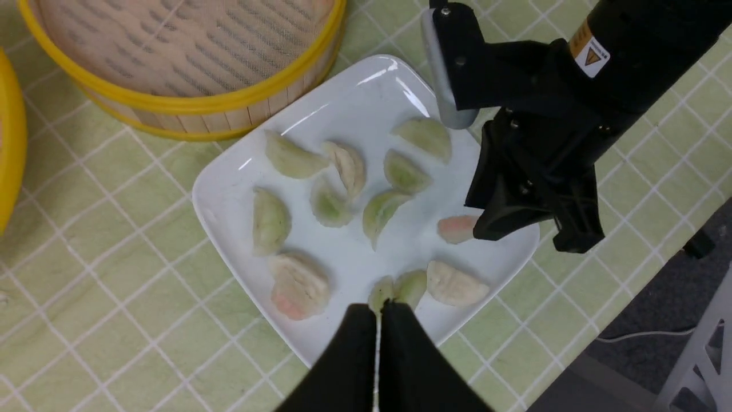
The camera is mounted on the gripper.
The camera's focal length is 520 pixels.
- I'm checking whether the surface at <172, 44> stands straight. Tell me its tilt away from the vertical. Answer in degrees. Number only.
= 90
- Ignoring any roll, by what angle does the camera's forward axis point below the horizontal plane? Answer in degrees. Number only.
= 75
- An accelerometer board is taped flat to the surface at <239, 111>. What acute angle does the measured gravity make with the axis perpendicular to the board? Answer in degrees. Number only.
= 90
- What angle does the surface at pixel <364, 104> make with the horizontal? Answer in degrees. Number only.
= 8
